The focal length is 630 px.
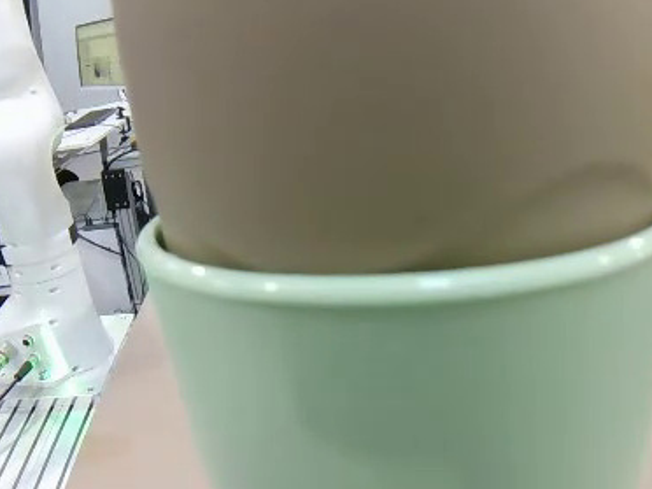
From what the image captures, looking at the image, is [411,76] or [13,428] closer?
[411,76]

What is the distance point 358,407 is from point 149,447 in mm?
480

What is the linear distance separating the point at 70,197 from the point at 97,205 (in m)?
0.143

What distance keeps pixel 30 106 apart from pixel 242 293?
31.42 inches

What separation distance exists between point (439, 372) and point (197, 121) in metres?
0.037

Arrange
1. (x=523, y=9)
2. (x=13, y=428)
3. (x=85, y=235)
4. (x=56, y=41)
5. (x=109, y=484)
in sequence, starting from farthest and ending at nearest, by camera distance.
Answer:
(x=56, y=41), (x=85, y=235), (x=13, y=428), (x=109, y=484), (x=523, y=9)

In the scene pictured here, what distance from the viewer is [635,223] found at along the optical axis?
0.064m

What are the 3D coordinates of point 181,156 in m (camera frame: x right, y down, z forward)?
(-0.016, -0.010, 0.069)

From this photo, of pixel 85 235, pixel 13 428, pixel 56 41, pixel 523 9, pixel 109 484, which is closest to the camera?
pixel 523 9

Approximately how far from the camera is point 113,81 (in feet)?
10.397

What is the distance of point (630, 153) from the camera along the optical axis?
0.062 m

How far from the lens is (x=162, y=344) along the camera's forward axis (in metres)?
0.665

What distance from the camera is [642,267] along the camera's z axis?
0.062 metres

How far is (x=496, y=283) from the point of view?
0.059 metres

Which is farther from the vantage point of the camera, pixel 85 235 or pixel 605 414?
pixel 85 235

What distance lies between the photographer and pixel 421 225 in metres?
0.061

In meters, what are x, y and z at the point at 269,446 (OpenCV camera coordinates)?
(-0.007, 0.024, 0.072)

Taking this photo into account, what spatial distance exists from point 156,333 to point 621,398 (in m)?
0.665

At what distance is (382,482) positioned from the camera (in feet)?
0.226

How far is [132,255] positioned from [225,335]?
8.417 ft

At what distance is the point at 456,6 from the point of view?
0.054 meters

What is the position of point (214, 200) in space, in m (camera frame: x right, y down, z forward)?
(-0.012, -0.005, 0.068)

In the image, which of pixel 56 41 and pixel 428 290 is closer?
pixel 428 290
